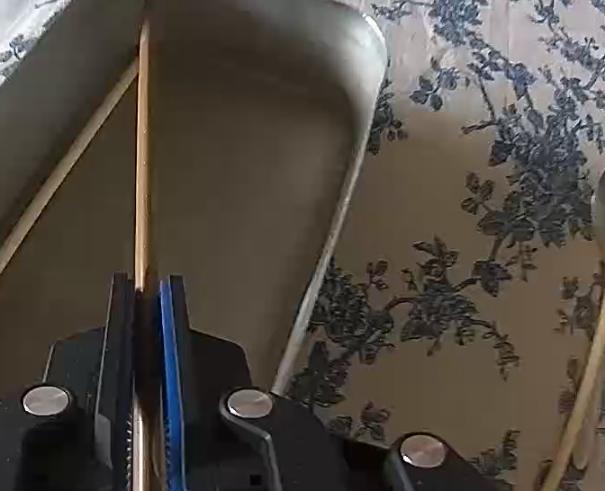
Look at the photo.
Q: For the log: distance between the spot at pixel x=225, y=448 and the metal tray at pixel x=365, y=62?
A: Just about 163 mm.
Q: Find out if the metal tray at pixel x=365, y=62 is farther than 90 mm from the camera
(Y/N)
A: Y.
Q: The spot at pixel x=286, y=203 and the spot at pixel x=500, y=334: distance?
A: Just about 102 mm.
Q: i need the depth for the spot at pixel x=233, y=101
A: 239 mm, roughly.
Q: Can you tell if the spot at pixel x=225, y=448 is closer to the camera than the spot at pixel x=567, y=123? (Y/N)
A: Y.
